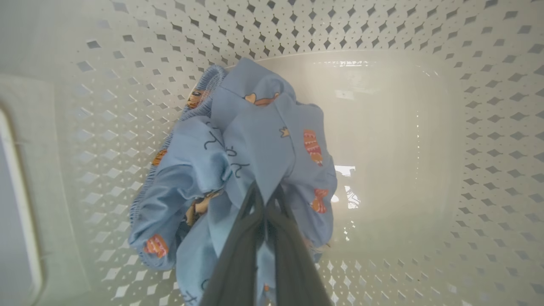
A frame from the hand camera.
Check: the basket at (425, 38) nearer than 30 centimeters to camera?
yes

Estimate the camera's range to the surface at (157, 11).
11.1 centimeters

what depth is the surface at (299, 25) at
14.0 centimeters

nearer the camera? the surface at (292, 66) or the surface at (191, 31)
the surface at (191, 31)

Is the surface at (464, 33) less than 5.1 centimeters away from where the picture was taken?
no

